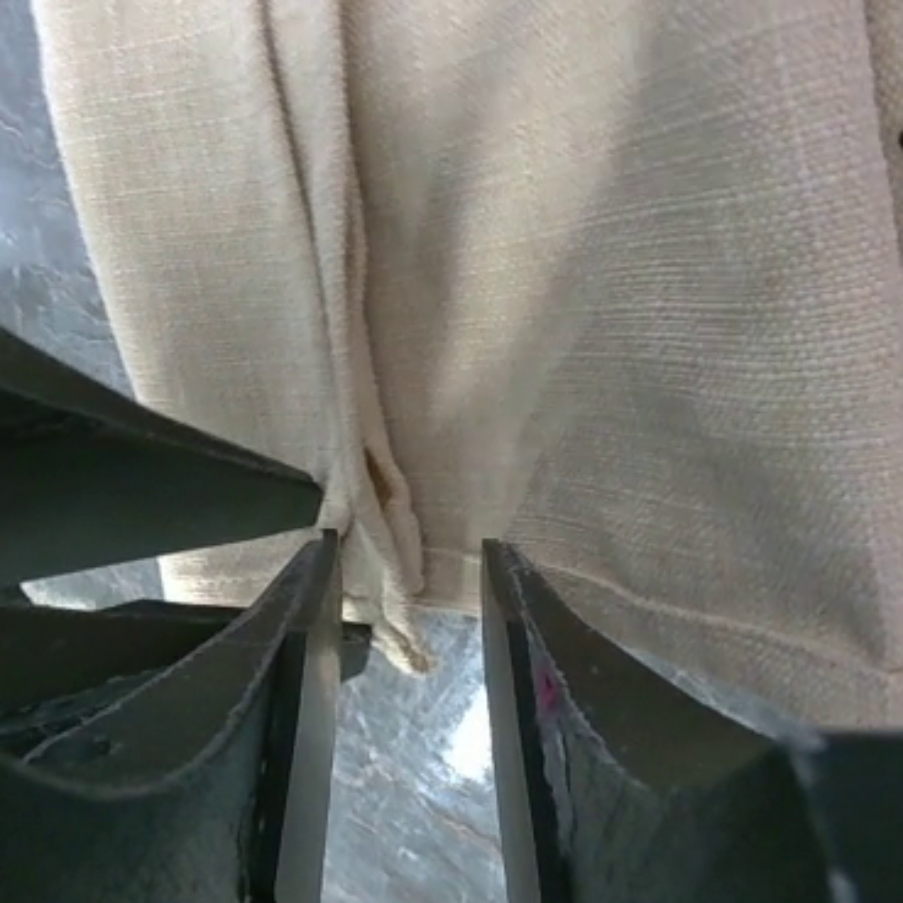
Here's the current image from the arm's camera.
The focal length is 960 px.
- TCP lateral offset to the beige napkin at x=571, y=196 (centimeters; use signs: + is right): +2.2
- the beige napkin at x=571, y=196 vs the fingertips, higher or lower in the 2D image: higher
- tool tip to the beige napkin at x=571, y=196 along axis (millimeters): 25
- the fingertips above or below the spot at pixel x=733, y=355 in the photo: below
